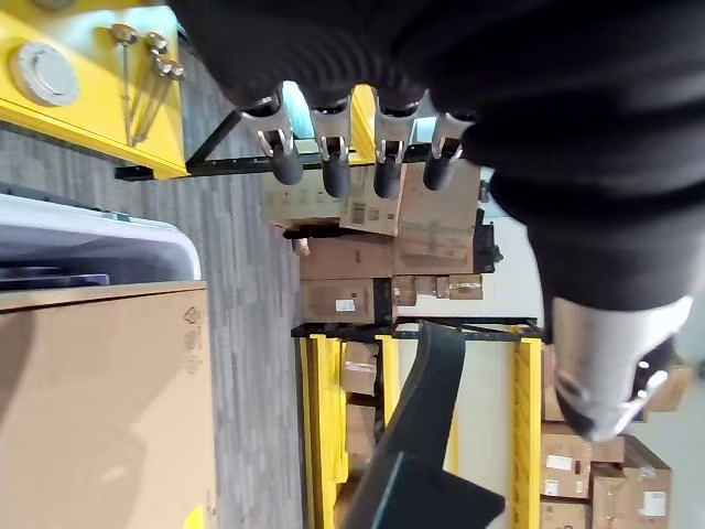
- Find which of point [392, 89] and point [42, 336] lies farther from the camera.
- point [42, 336]
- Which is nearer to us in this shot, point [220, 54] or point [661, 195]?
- point [661, 195]
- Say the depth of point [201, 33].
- ~65 millimeters
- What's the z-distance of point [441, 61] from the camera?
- ~52 millimeters
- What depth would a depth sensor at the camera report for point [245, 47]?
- ~66 millimeters
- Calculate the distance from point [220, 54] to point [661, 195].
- ~80 millimeters
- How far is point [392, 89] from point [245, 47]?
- ~59 millimeters
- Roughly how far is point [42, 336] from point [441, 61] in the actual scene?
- ~336 millimeters
